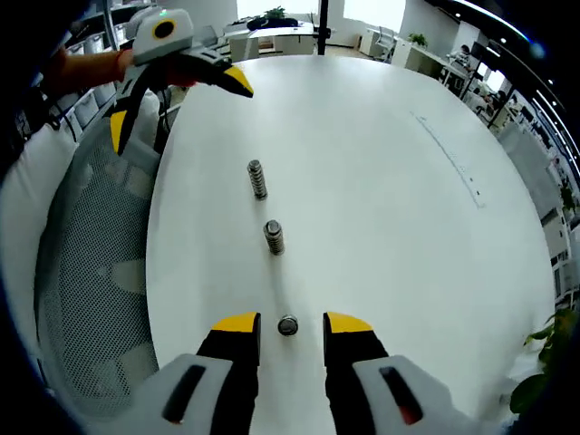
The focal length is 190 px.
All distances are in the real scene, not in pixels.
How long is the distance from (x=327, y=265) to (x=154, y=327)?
22.8 cm

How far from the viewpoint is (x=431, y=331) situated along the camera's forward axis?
0.164 meters

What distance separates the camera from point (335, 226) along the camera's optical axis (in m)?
0.224

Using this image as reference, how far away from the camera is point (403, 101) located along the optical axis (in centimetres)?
37.7

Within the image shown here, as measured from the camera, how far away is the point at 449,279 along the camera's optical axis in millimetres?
190

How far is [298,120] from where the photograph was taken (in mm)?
309

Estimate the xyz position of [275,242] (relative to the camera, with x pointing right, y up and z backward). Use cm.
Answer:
(-1.6, -1.6, -17.1)

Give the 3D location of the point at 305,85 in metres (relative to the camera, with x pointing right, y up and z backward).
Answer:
(0.031, 0.342, -0.379)

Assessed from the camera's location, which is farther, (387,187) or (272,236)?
(387,187)

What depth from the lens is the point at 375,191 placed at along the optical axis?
0.245 meters

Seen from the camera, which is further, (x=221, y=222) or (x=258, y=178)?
(x=221, y=222)

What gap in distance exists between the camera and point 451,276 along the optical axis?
0.629ft

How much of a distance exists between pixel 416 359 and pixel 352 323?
0.548 feet

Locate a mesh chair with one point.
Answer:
[101, 273]

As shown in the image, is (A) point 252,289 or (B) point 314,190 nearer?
(A) point 252,289

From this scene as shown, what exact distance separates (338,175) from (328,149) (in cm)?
5.2

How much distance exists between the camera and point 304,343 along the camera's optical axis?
0.555 ft

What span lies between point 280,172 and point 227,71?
6.08 inches
